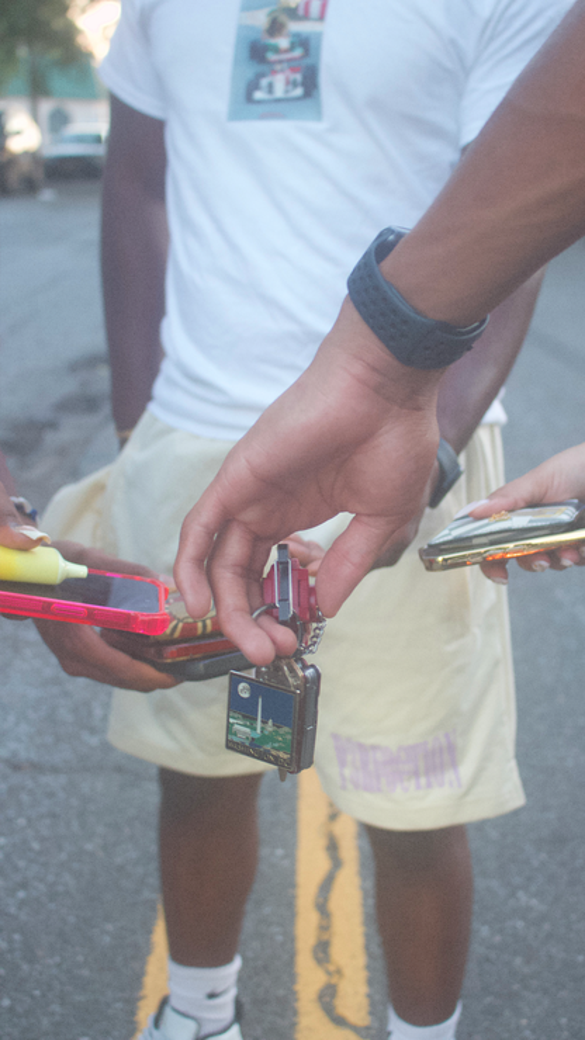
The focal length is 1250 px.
From the image, the width of the beige shorts located at (367, 654) is estimated at 0.56 meters.
From the image, the width of the white sock located at (206, 994) is estimated at 0.09 meters.
